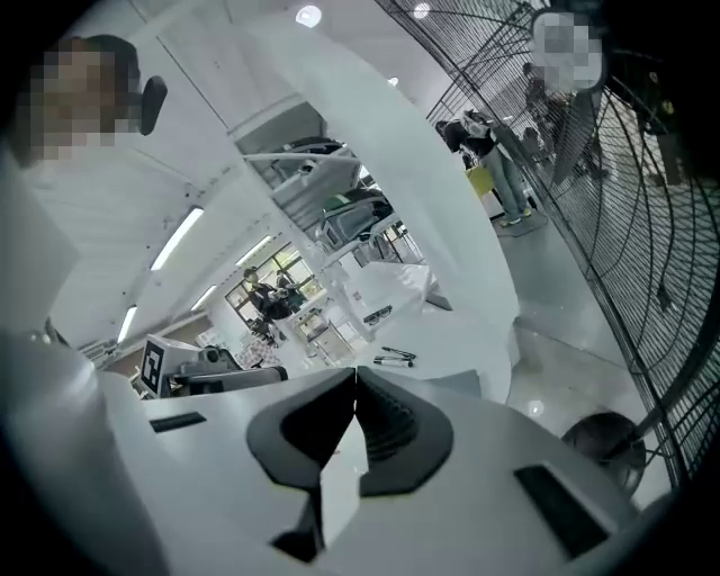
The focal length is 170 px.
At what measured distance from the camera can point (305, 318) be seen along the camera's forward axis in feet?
6.844

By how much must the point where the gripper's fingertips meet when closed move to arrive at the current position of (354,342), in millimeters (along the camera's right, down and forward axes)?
(-70, 756, 2224)

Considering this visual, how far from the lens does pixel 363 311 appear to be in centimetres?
114.2

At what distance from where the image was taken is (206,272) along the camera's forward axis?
3334 mm

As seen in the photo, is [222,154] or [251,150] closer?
[251,150]

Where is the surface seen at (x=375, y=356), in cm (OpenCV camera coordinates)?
(5.1, 24.7, 56.7)

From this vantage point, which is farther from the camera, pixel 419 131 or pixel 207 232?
pixel 207 232

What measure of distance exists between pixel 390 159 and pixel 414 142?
109mm

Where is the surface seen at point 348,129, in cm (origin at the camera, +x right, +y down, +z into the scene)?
(-5.0, -63.4, 55.1)

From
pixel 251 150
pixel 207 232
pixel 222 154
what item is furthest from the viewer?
pixel 207 232

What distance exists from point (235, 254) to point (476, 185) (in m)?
4.773

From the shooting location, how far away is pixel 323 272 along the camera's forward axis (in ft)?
2.488

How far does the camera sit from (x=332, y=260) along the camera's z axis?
2.555 feet

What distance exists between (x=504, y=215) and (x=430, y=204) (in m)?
2.132

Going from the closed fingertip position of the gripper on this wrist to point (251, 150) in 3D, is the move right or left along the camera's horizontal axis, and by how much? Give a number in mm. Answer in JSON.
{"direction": "left", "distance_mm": 651}

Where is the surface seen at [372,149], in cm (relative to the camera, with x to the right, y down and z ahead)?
(4.8, -52.1, 54.8)

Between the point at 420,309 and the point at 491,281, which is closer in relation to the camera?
the point at 491,281

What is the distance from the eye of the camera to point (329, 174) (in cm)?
91.9

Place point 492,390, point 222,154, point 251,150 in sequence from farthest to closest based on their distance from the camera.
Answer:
point 222,154, point 251,150, point 492,390

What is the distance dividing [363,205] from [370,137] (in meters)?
0.310

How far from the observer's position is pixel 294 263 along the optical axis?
13.904 ft

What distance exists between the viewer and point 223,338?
386.7 centimetres

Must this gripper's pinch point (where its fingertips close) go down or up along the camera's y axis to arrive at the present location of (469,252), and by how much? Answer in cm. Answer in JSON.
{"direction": "up", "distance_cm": 17.9}

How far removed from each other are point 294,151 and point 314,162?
190mm

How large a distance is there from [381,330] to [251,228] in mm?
4198

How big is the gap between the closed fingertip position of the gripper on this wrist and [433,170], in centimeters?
67.8

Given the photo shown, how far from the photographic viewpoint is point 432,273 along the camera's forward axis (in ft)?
2.748
